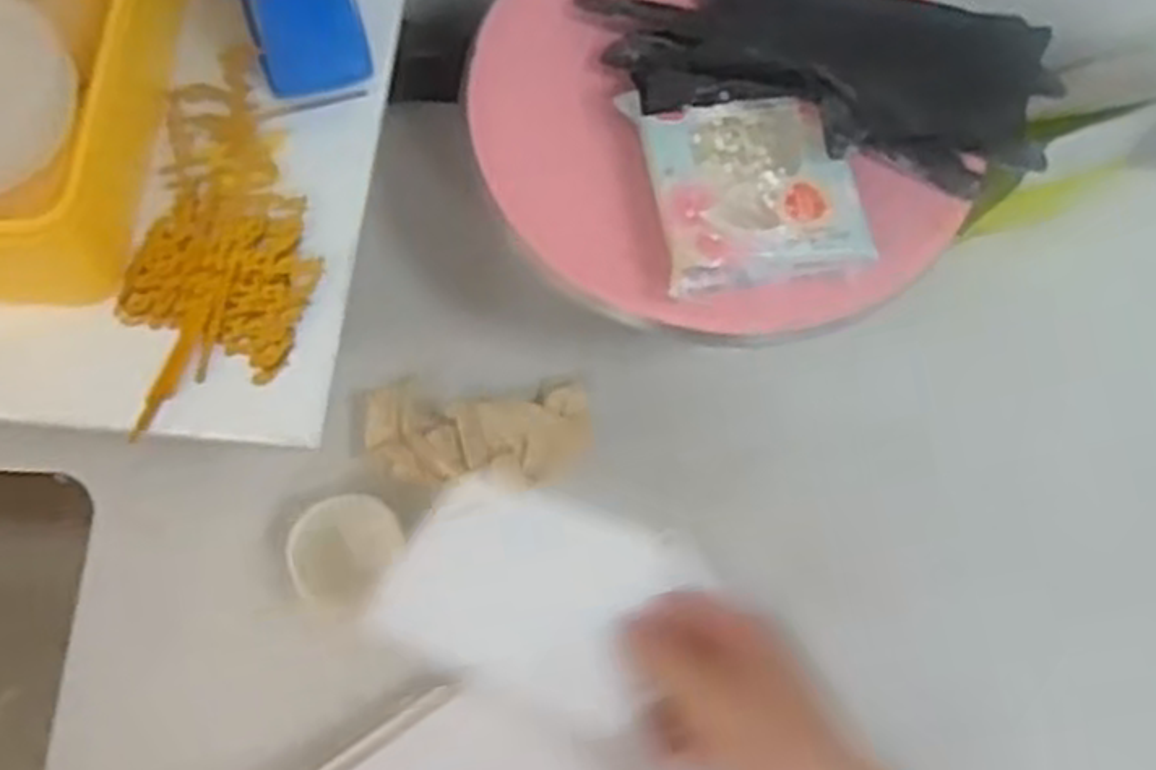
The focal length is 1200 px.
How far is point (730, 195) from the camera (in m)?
0.636
